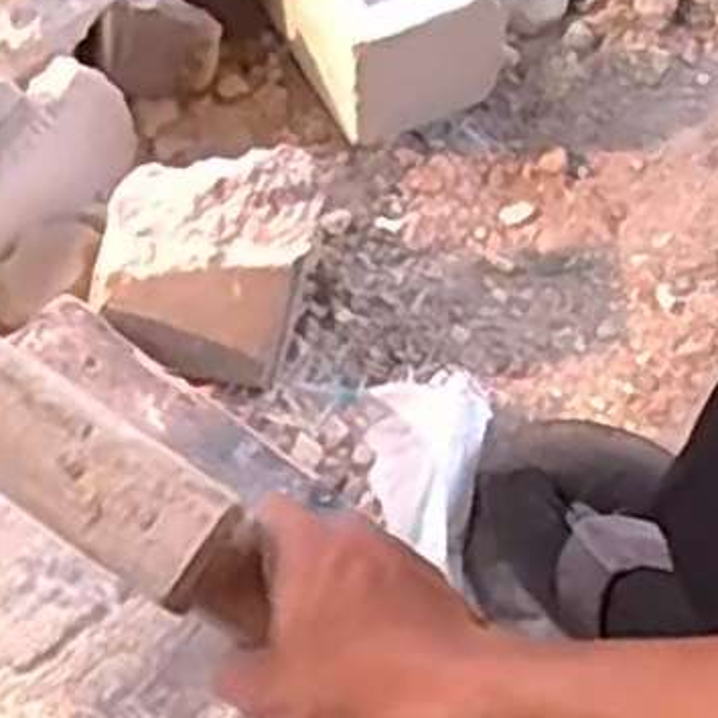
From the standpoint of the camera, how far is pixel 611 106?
0.856 meters

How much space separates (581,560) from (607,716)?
0.762 ft

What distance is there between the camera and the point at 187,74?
2.785ft

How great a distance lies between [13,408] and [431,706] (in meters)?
0.189

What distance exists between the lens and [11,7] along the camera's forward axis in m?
0.779

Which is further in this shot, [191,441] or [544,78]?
[544,78]

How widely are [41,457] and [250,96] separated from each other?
1.347 feet

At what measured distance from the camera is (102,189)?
814mm

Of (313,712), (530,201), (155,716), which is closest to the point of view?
(313,712)

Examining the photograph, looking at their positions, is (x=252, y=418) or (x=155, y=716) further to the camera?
(x=252, y=418)

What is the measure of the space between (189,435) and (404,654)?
221mm

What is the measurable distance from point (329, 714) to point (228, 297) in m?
0.276

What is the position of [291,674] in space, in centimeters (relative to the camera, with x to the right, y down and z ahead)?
(-2.5, 11.5, 52.1)

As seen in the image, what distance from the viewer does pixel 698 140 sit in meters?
0.841

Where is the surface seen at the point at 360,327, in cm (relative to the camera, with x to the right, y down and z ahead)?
(0.1, -1.8, 79.8)

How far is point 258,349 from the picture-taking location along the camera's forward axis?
29.40 inches

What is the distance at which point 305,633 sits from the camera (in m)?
0.523

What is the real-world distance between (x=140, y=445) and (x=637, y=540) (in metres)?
0.258

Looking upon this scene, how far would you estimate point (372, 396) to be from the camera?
2.538 feet

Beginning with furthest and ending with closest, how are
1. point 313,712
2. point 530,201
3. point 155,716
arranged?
point 530,201 > point 155,716 > point 313,712

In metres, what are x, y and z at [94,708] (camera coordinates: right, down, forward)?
(-0.116, 0.153, 0.632)

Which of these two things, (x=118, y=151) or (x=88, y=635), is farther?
(x=118, y=151)

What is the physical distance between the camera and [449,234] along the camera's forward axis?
828mm
